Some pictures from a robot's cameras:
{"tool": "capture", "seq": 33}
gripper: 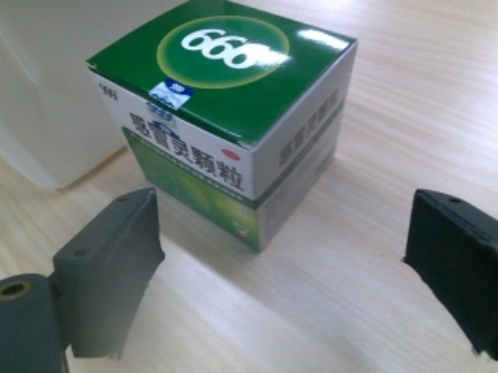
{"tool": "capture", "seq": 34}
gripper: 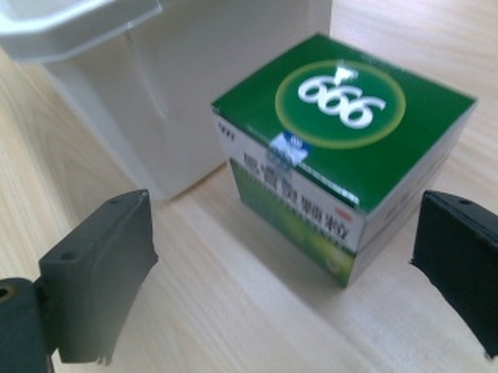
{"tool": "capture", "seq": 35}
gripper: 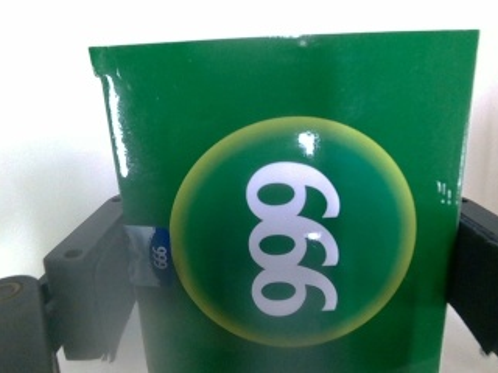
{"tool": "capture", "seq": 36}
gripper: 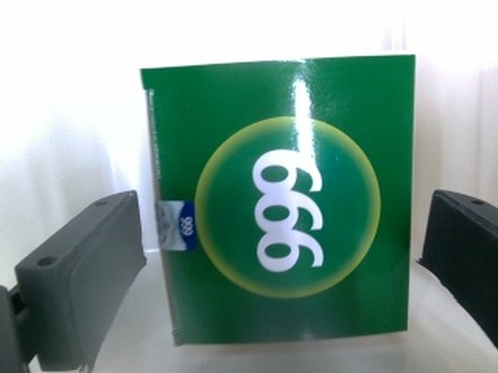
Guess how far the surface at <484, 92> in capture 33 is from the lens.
0.228 meters

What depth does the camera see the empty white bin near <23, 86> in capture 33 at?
0.146 meters

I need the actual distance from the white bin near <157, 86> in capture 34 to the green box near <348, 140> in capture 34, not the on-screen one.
0.089 meters

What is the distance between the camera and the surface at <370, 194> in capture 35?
0.072 meters

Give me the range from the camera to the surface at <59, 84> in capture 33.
0.158 meters

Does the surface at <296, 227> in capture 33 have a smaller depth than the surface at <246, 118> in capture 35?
nope

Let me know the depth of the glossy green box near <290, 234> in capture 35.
0.074 meters

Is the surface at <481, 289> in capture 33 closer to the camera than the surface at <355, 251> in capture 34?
yep

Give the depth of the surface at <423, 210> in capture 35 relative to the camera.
0.074 meters

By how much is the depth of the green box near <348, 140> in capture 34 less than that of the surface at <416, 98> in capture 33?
0.098 meters

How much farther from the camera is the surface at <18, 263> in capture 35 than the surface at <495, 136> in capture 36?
0.053 meters

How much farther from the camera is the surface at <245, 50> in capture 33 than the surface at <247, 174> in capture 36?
0.058 meters

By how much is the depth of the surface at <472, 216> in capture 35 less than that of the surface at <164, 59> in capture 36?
0.096 meters

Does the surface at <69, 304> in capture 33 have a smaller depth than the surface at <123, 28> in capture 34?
yep

